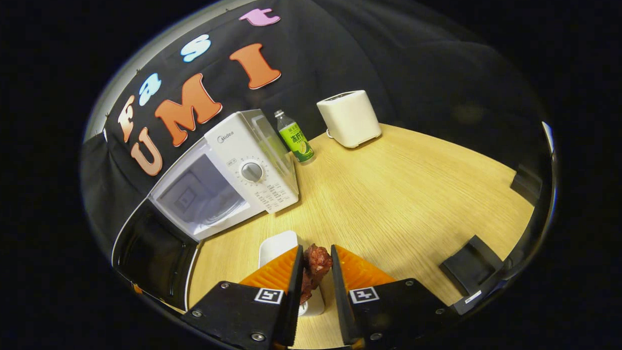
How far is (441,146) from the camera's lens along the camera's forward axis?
263 millimetres

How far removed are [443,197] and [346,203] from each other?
0.174m

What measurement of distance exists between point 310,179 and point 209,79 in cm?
67.6

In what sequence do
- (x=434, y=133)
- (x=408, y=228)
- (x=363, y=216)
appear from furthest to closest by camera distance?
(x=434, y=133) → (x=363, y=216) → (x=408, y=228)

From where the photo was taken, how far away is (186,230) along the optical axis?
1.198 ft

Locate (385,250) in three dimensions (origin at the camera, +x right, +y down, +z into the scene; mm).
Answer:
(96, 111, 170)

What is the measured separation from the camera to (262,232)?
327mm

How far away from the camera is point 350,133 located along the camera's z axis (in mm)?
399

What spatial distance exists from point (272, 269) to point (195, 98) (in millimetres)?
795

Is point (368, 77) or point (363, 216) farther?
point (368, 77)

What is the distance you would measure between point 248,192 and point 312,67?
2.084 feet

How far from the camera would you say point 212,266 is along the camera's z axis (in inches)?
11.45

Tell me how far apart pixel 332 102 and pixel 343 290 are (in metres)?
0.401

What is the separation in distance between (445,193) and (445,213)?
0.042 m

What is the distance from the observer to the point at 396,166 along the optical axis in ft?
0.968

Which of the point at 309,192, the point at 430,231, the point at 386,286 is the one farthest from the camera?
the point at 309,192

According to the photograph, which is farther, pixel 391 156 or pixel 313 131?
pixel 313 131

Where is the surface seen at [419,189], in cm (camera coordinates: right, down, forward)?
(18.0, 2.6, 21.9)

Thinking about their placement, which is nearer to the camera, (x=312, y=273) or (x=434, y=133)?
(x=312, y=273)

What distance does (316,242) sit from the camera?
238mm

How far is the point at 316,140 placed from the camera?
0.680 meters

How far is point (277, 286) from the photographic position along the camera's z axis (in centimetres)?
7.6

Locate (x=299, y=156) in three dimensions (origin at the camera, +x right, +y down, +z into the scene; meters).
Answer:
(-0.038, -0.068, 0.506)
